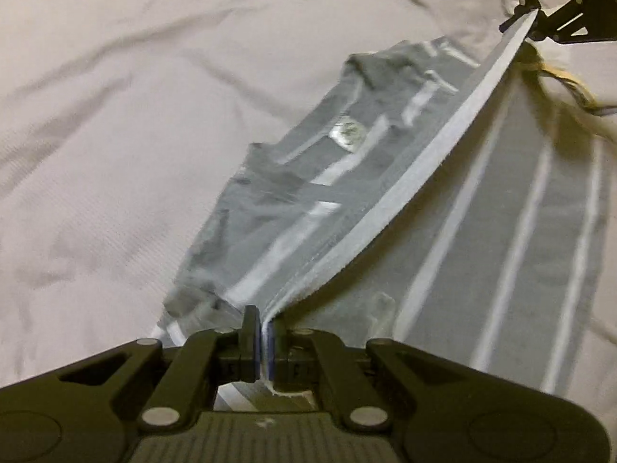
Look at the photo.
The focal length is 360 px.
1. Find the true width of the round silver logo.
About 1.2 inches
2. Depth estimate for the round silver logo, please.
About 11.9 inches
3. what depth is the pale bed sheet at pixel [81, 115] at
About 11.6 inches
